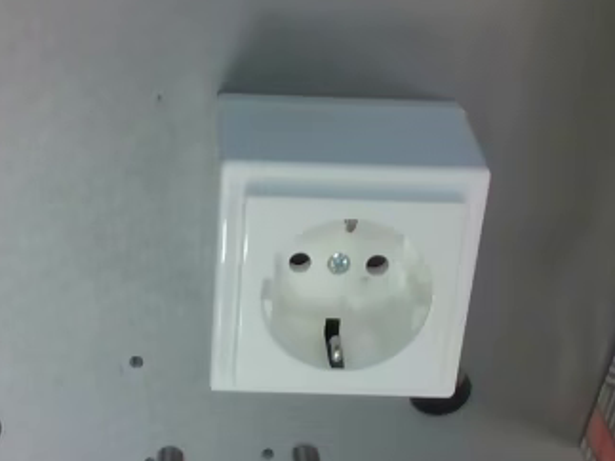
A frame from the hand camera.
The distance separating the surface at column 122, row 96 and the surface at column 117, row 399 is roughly 3.6 inches.
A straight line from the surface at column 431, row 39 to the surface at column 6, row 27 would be 4.2 inches long.
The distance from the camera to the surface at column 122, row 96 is 11.7 inches.
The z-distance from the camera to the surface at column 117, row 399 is 13.1 inches.
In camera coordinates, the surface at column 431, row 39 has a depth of 11.7 inches.
